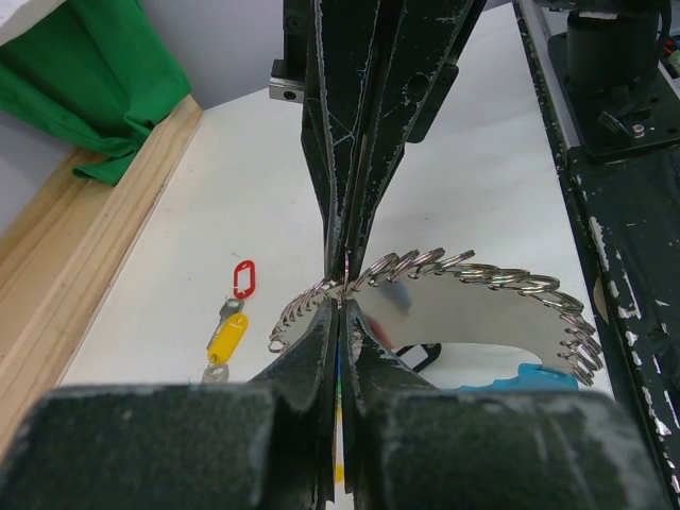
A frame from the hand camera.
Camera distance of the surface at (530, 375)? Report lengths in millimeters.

about 190 millimeters

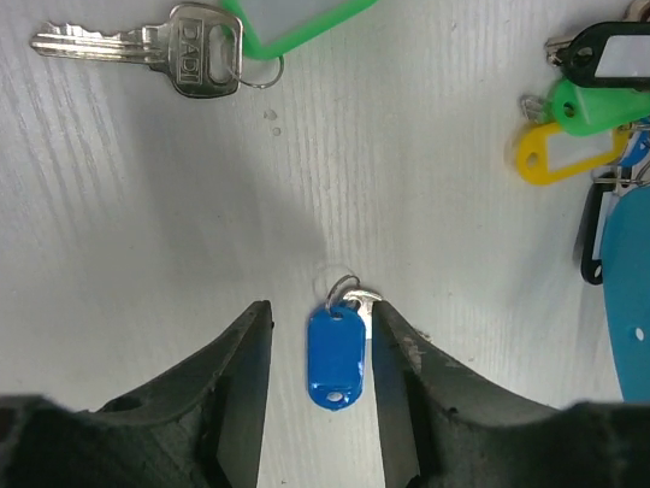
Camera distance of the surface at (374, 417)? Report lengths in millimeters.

about 208 millimeters

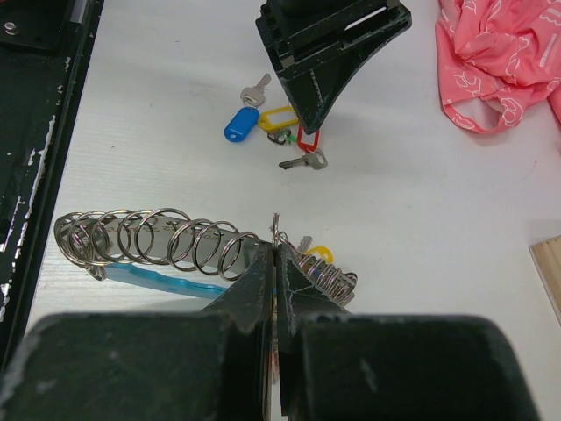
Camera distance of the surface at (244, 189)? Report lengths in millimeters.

about 312 millimeters

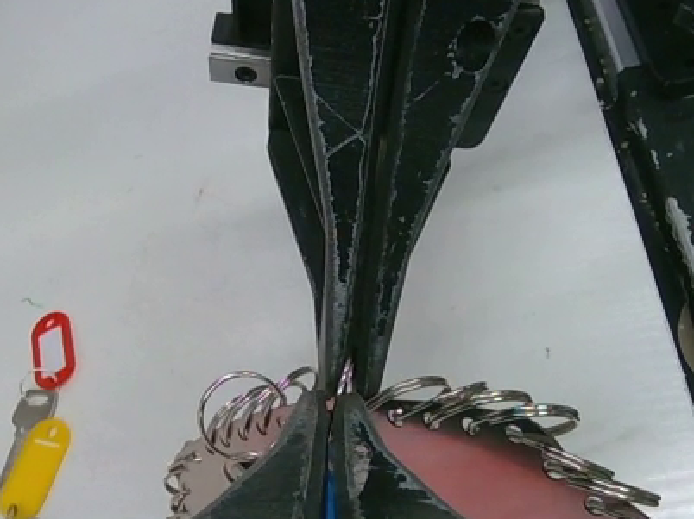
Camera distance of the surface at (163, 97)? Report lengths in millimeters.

about 434 millimeters

